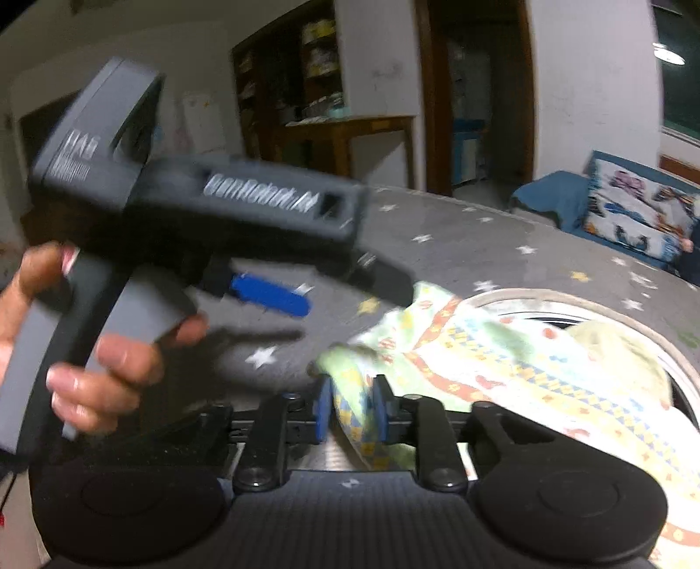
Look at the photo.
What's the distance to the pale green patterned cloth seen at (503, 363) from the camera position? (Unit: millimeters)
About 216 mm.

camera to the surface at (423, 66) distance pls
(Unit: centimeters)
185.6 cm from the camera.

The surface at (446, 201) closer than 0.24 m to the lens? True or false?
false

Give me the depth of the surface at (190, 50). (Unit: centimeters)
The camera is 291.0 cm from the surface at (190, 50).

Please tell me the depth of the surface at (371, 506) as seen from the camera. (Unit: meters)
It's roughly 0.049 m from the lens.

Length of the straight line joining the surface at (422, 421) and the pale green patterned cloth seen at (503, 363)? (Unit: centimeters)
About 16.1 cm, straight-line.

